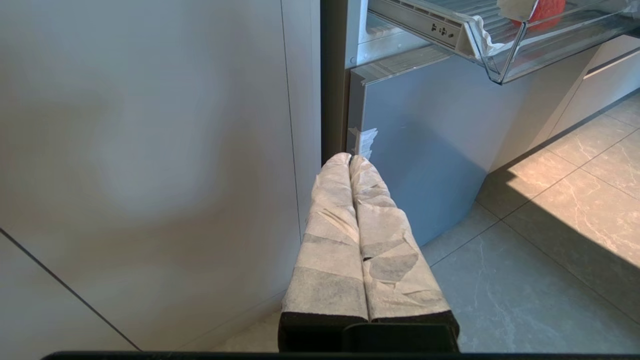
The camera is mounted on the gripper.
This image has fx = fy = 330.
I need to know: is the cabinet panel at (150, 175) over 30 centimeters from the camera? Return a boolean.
true
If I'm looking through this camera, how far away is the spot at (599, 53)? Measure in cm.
Maybe 123.5 centimeters.
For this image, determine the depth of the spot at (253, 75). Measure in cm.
The depth is 51.6 centimeters.
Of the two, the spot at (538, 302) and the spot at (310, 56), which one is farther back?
The spot at (538, 302).
